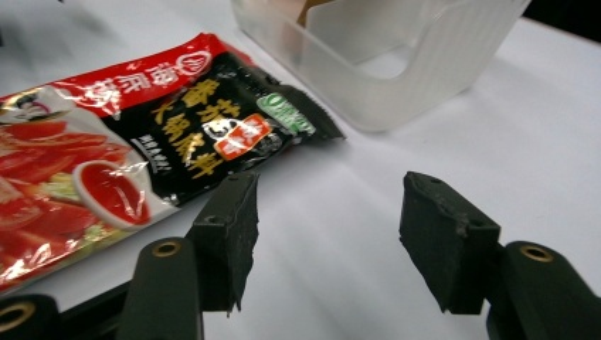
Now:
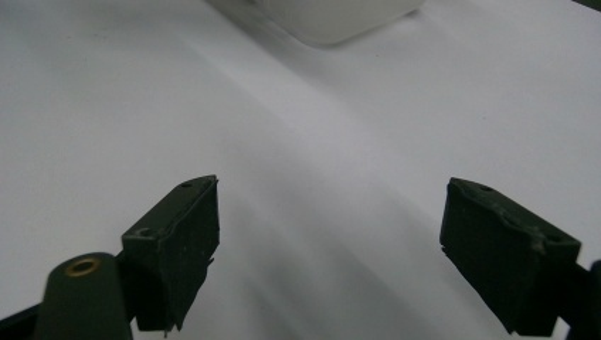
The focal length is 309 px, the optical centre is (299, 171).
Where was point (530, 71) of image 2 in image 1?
[597, 157]
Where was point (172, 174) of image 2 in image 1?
hidden
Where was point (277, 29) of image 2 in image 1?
[328, 113]
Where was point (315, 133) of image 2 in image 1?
[362, 233]
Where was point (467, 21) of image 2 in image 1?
[523, 97]
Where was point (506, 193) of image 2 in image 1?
hidden
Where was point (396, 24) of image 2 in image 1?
[446, 104]
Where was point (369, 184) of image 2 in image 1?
[414, 295]
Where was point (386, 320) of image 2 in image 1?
out of view
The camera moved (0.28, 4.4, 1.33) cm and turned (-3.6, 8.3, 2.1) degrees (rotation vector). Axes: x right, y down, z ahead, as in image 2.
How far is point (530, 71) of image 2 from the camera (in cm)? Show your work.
Same point in image 1: (597, 157)
Lens distortion: small
Corrected for the turn = (597, 157) rotated by (3.6, -8.3, -2.1) degrees = (521, 131)
Parallax in y = 131 - 71 = 60 px
Pixels from centre = 131 - 171 = -40 px
Depth = (focal length * move down - pixels from centre * move ahead) / parallax = (309 * 4.4 - (-40) * 1.33) / 60 = (1359.6 - (-53.2)) / 60 = 1412.8 / 60 = 23.5 cm
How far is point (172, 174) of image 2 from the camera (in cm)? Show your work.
Same point in image 1: hidden, so can't triangulate
Depth by eye ≈ 14.2 cm
